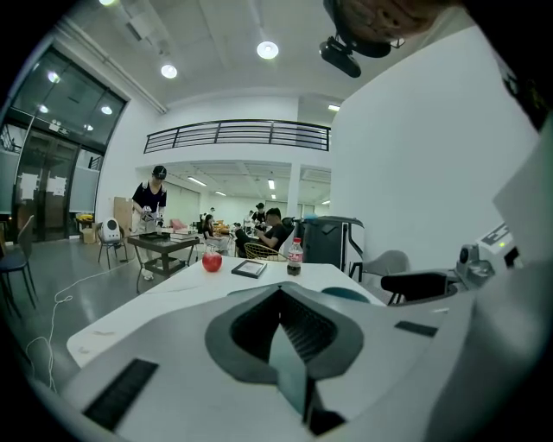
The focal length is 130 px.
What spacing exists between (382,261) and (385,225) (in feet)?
1.28

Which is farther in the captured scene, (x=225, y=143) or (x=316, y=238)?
(x=225, y=143)

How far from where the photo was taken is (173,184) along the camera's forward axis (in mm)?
4755

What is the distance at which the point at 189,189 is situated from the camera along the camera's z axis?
18.934ft

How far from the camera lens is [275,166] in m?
3.12

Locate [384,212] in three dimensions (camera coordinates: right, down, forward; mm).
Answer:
(1158, -95, 1197)

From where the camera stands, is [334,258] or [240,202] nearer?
[334,258]

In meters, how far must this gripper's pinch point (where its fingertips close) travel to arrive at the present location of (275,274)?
0.45

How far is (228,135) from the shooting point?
2990 millimetres

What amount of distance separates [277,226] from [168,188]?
18.572 ft

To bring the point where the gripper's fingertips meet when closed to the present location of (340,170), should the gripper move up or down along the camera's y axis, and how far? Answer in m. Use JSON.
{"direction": "up", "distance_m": 1.034}

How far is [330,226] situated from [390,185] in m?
0.80

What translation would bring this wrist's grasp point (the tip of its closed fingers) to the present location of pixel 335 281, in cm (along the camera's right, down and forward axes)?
(22.7, 19.2, 36.9)

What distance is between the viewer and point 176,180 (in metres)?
4.74

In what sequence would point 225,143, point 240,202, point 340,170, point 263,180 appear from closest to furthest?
point 340,170 < point 225,143 < point 263,180 < point 240,202

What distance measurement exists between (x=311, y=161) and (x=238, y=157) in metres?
1.70

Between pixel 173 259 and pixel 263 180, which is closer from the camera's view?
pixel 173 259

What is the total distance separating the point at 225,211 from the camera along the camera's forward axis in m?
6.21

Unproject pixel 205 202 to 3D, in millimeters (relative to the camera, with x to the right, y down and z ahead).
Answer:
(-3734, -988, 6221)

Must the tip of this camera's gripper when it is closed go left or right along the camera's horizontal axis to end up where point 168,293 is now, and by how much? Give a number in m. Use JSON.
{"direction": "left", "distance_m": 0.309}

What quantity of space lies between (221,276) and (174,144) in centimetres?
466.5

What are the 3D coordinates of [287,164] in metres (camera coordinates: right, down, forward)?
(0.220, -1.307, 2.843)

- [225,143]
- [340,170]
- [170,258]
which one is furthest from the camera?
[225,143]

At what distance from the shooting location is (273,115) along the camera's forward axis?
297.9 cm

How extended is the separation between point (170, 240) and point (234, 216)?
5174 mm

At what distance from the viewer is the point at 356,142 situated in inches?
67.34

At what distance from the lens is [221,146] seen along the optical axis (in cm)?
286.6
